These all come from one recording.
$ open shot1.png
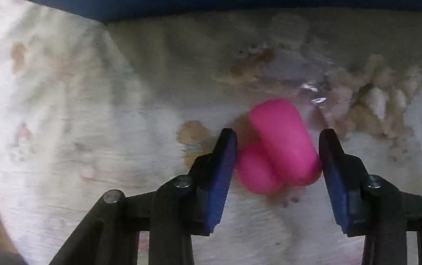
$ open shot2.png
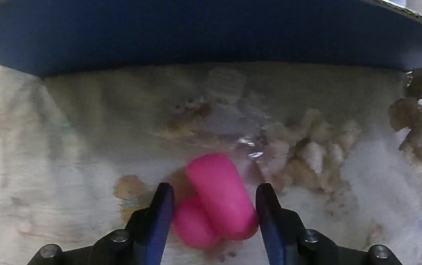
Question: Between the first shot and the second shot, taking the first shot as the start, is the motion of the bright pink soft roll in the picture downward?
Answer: yes

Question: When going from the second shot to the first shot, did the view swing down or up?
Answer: down

